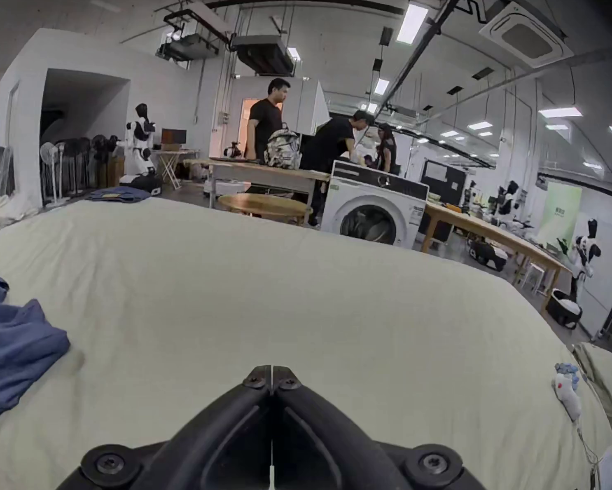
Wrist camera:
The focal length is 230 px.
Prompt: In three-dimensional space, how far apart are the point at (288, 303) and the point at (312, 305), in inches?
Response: 1.8

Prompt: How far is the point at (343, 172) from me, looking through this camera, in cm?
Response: 129.3

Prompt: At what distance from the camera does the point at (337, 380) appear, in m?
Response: 0.274

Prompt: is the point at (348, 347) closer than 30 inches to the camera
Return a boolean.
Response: True

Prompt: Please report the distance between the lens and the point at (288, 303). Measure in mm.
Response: 412

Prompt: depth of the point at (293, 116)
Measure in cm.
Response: 559.6

